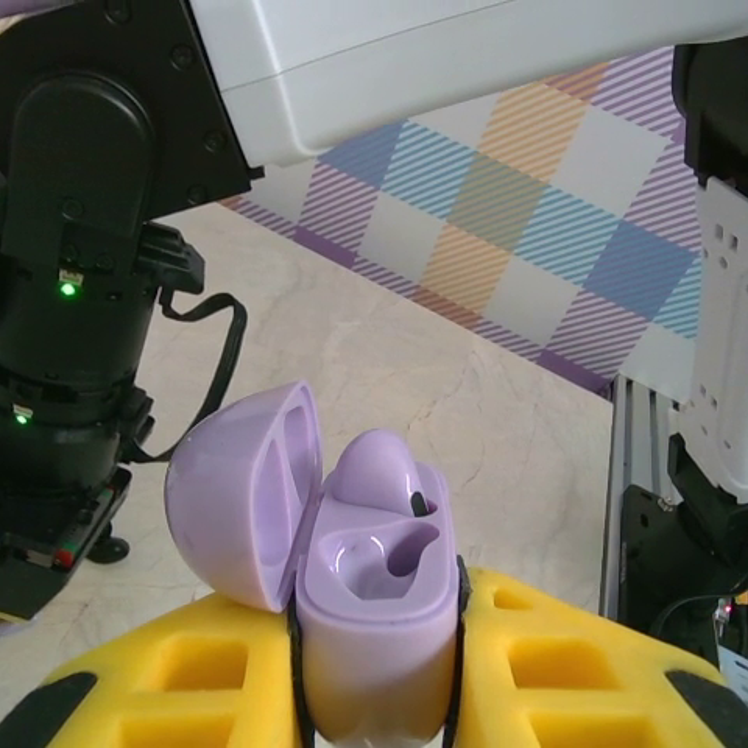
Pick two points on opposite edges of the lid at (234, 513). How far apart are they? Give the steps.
Actual span ≈ 2.7 cm
Edges: (213, 587), (270, 389)
Span in pixels = √((270 - 213)² + (587 - 389)²) = 206 px
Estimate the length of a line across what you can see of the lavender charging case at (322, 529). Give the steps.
Actual span ≈ 4.4 cm
Edges: (228, 409), (451, 693)
Span in pixels = √((451 - 228)² + (693 - 409)²) = 361 px
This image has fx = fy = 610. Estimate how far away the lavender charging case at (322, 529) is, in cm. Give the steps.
Distance from the camera = focal length × actual span / span in pixels = 610 × 4.4 / 361 = 7.4 cm
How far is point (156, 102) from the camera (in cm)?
16.4
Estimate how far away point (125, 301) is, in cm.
21.2
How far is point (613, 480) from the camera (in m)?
0.559
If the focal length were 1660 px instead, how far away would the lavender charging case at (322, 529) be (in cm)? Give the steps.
Distance from the camera = focal length × actual span / span in pixels = 1660 × 4.4 / 361 = 20.2 cm
